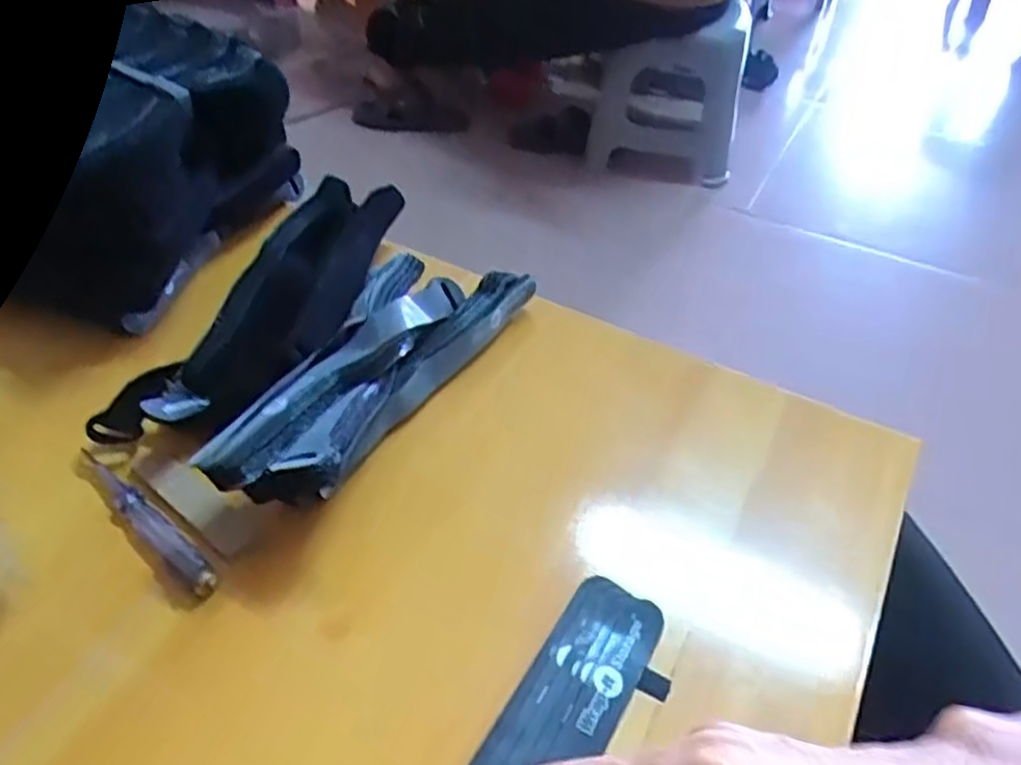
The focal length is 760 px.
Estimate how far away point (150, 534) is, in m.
0.373
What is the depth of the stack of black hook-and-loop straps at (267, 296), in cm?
47.0
